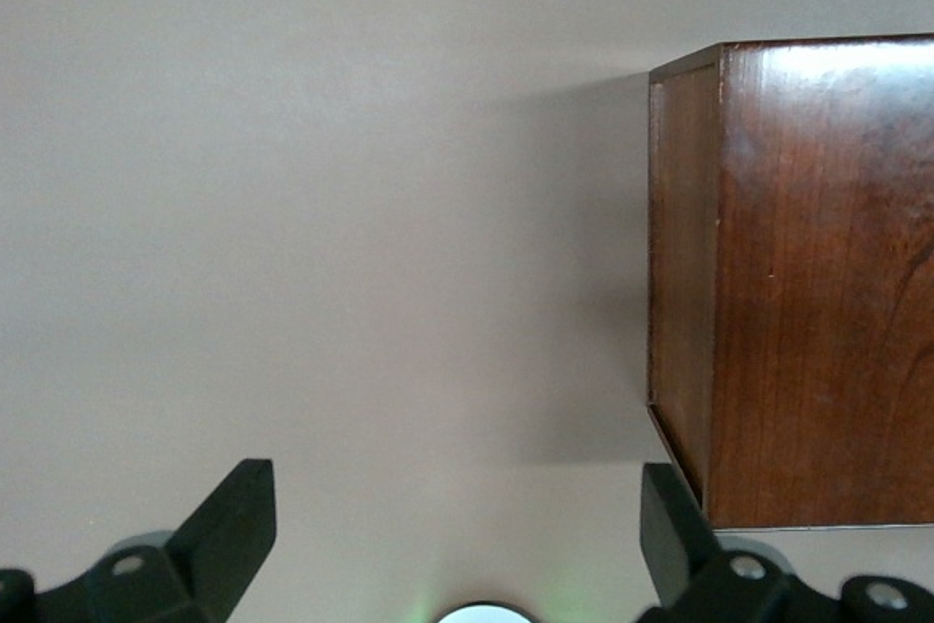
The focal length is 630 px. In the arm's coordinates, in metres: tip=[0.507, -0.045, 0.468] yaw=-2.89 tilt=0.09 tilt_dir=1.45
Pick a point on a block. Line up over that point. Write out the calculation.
Block: pixel (830, 171)
Where the gripper would land: (500, 242)
Error right in the picture ≈ 0.220 m
Error up in the picture ≈ 0.073 m
Picture right, in the arm's axes = (cos(yaw), sin(yaw)) = (cos(-2.89), sin(-2.89)) = (-0.969, -0.249)
Picture up, in the arm's axes = (-sin(yaw), cos(yaw)) = (0.249, -0.969)
Move = error right × picture right + error up × picture up = 0.220 × (-0.969, -0.249) + 0.073 × (0.249, -0.969) = (-0.195, -0.126) m
Target = tip + move = (0.507, -0.045) + (-0.195, -0.126) = (0.312, -0.171) m
Distance to move = √((-0.195)² + (-0.126)²) = 0.232 m
Lined up before the move (within 0.02 m)? 0.232 ≥ 0.02, so no
